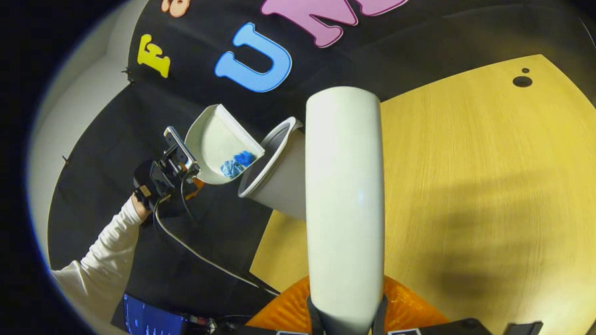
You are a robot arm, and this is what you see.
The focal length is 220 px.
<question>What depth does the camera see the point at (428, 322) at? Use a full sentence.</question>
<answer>Seen from the camera, the point at (428, 322) lies at a depth of 2.1 in.</answer>
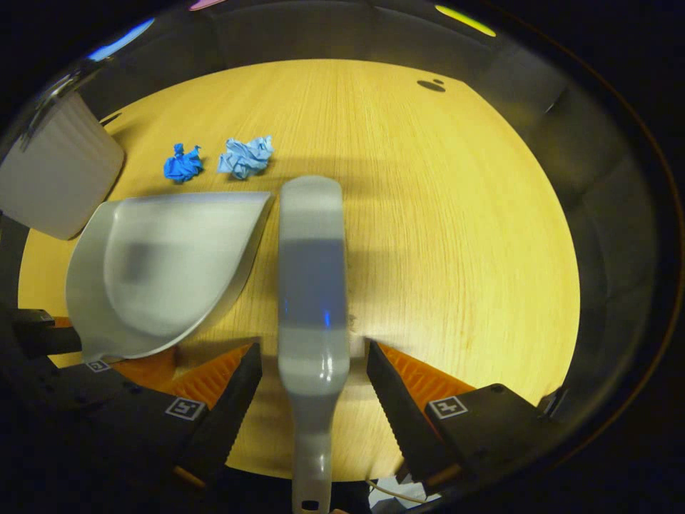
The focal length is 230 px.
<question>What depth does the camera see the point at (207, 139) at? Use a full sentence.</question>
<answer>Seen from the camera, the point at (207, 139) lies at a depth of 7.4 in.</answer>
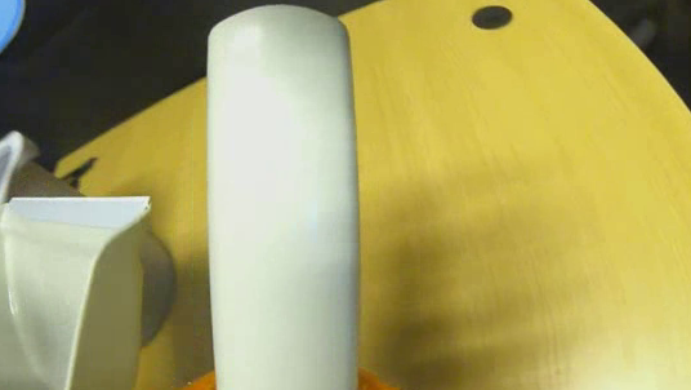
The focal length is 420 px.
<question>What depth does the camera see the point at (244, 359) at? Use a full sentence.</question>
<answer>Seen from the camera, the point at (244, 359) lies at a depth of 3.4 in.</answer>
